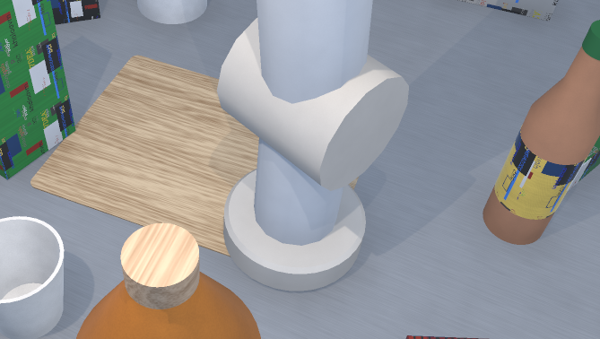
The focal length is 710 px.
### Report the depth value at the spot at x=533, y=210.
Options: 186 millimeters | 348 millimeters | 652 millimeters
652 millimeters

### Which is nearer in depth, the spot at x=300, y=153 or the bottle at x=555, y=140?
Options: the bottle at x=555, y=140 | the spot at x=300, y=153
the spot at x=300, y=153

### Does the spot at x=361, y=189 or the cup at x=13, y=273 sit farther from the camera?
Options: the spot at x=361, y=189 | the cup at x=13, y=273
the spot at x=361, y=189

### What's the camera's distance to the box at x=5, y=63?
Options: 406 millimeters | 604 millimeters
604 millimeters

### Depth difference? the spot at x=215, y=41 vs. the spot at x=23, y=247.
Options: 480 millimeters | 834 millimeters | 276 millimeters | 159 millimeters
276 millimeters

### how far is the cup at x=13, y=273 from the bottle at x=555, y=140 in real life
Options: 465 millimeters | 241 millimeters
465 millimeters

### Does the gap between the lens and the spot at x=530, y=154 exceed 400 millimeters?
Options: No | Yes
Yes

